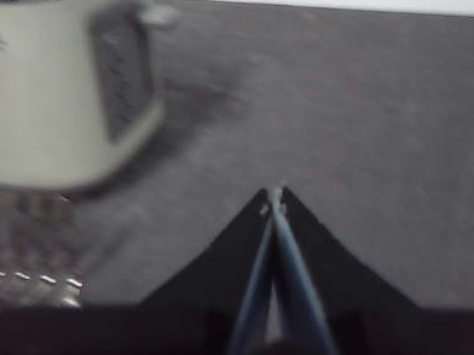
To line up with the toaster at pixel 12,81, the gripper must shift left.
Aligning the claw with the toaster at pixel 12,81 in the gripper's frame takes 17.6 centimeters left and 5.1 centimeters down.
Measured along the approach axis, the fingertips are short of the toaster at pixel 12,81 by 24.2 centimeters.
